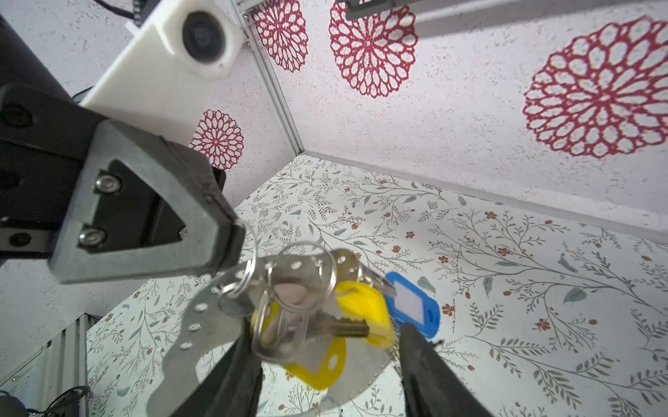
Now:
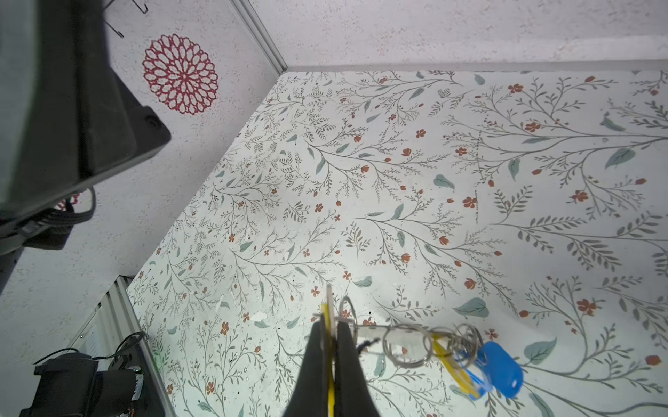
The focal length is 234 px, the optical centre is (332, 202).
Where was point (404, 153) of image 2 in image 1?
[394, 249]
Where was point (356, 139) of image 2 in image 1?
[353, 226]
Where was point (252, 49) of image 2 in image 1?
[278, 131]
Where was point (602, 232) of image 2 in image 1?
[564, 365]
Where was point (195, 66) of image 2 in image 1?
[227, 135]
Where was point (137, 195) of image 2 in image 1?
hidden
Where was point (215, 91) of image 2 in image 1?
[238, 157]
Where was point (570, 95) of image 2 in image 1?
[533, 231]
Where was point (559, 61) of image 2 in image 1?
[526, 201]
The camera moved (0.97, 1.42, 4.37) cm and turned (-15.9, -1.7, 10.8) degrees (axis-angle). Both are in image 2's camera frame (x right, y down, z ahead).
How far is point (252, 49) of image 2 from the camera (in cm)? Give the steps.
Same point in image 1: (278, 131)
Lens distortion: small, but non-square pixels can throw off triangulation
Depth ≈ 70.1 cm
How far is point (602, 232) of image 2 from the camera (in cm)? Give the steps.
Same point in image 1: (564, 365)
Lens distortion: small, but non-square pixels can throw off triangulation
Depth ≈ 24.2 cm
